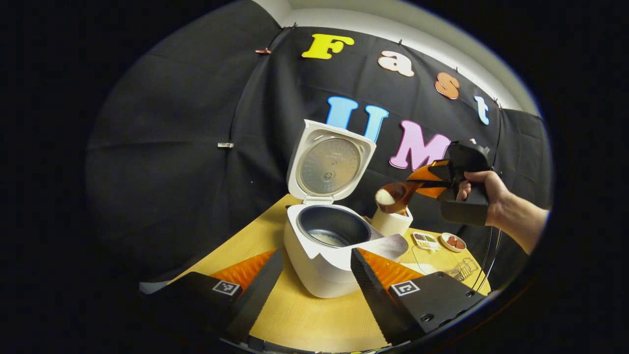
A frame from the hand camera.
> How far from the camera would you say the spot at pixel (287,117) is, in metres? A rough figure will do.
about 0.77 m
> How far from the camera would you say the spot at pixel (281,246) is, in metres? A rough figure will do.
about 0.45 m
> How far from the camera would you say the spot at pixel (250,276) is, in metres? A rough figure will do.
about 0.09 m
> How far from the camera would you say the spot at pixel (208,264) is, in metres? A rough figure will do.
about 0.28 m
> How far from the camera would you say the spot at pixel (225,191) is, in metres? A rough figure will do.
about 0.83 m
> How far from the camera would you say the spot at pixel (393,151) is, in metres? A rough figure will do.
about 0.76 m
